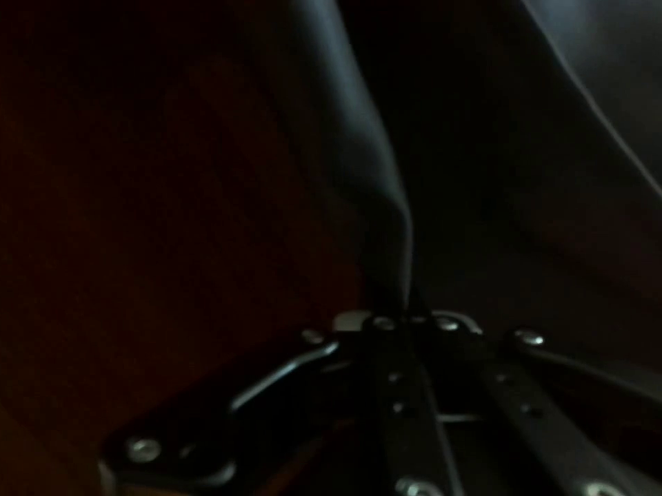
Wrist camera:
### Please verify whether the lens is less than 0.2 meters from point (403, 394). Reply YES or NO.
YES

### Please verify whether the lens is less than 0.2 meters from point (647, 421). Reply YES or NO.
YES

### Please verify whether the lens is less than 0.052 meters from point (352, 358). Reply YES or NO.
NO

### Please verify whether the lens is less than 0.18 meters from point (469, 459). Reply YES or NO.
YES

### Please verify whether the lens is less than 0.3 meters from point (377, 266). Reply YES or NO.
YES

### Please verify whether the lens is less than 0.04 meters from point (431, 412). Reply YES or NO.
NO

